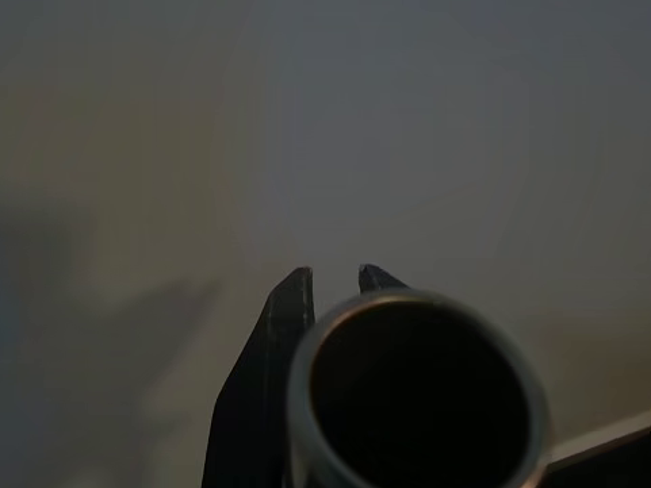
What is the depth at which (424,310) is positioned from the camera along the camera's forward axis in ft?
0.219

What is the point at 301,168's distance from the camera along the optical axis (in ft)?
0.566

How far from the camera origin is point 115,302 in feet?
0.543

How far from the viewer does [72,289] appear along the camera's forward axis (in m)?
0.160

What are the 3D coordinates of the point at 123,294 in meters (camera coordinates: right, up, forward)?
(-0.062, -0.016, 0.165)

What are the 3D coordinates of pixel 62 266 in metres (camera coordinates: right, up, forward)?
(-0.078, -0.007, 0.157)

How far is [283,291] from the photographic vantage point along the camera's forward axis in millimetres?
97

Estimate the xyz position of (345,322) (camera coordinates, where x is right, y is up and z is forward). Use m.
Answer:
(0.002, -0.009, 0.065)

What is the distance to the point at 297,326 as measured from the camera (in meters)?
0.081

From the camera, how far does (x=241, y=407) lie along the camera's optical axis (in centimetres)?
7.1

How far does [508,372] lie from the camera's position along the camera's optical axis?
6.2 cm

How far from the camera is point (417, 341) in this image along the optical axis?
69mm
